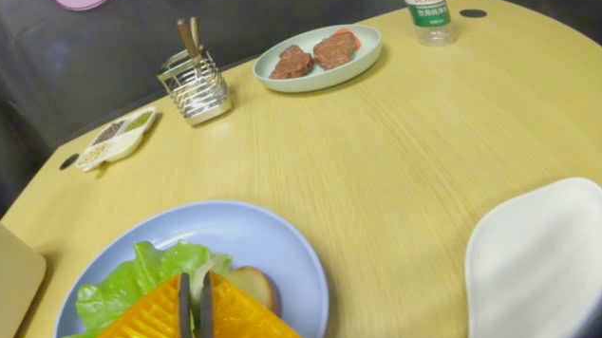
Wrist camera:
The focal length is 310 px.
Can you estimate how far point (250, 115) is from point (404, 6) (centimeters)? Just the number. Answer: 56.4
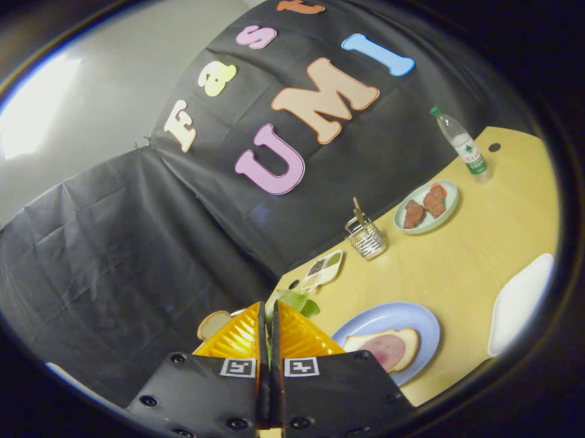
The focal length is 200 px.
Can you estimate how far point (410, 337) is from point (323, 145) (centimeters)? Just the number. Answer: 79.0
